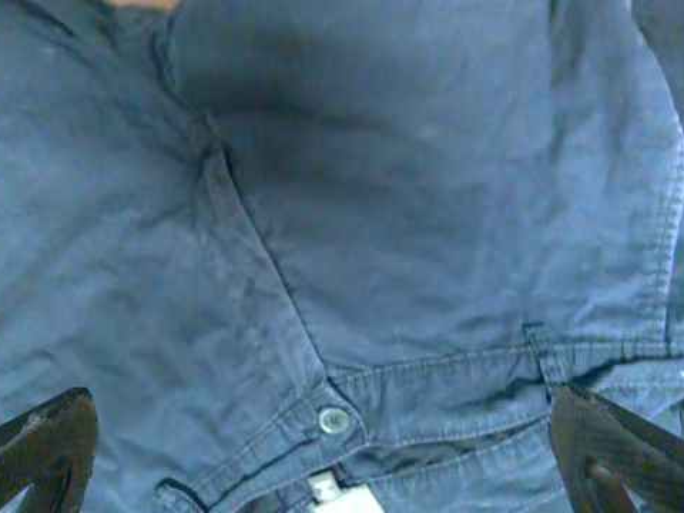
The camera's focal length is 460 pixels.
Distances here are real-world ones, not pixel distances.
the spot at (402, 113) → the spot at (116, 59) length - 18 centimetres
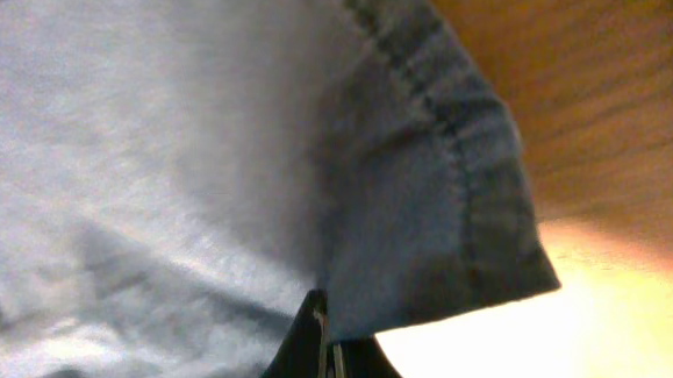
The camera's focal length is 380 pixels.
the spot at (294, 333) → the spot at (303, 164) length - 5 centimetres
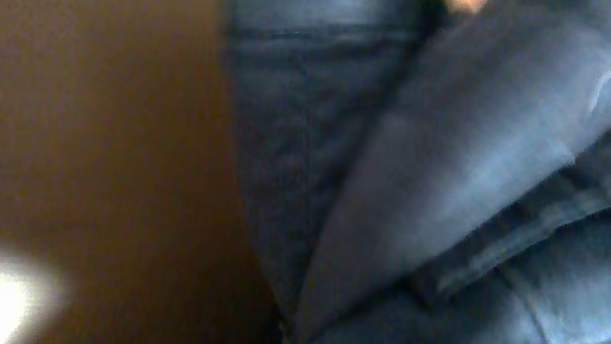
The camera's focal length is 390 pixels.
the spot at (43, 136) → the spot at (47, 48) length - 2 centimetres
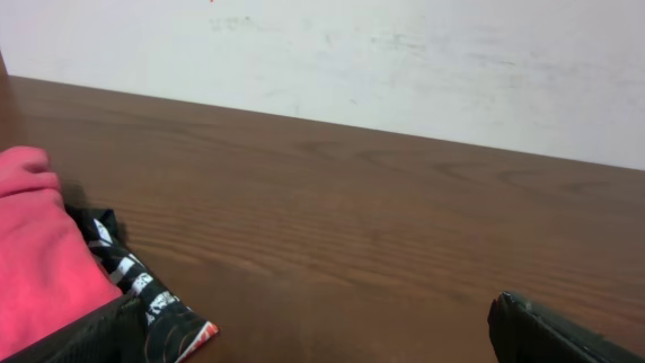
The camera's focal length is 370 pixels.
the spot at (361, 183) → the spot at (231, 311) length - 25 centimetres
